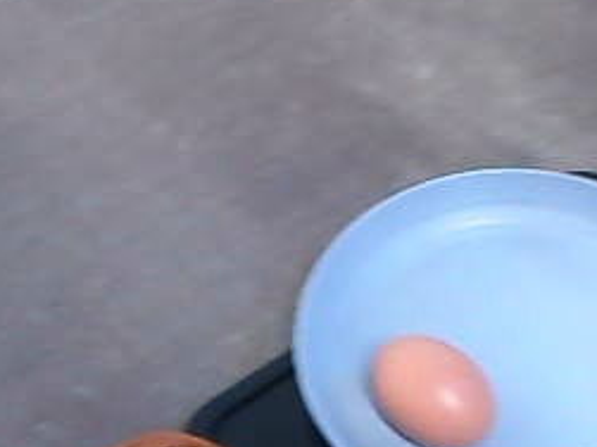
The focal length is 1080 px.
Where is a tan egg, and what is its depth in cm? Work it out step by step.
Pixel: (434, 395)
Edges: (384, 345), (478, 439)
Size in the image = √((478 − 384)² + (439 − 345)²) = 133 px
Actual size ≈ 6.3 cm
Distance from the camera = focal length × actual size ÷ size in the image = 1080 × 6.3 ÷ 133 = 51.2 cm
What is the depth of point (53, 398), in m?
0.530
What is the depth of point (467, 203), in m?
0.571
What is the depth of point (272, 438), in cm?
50.1
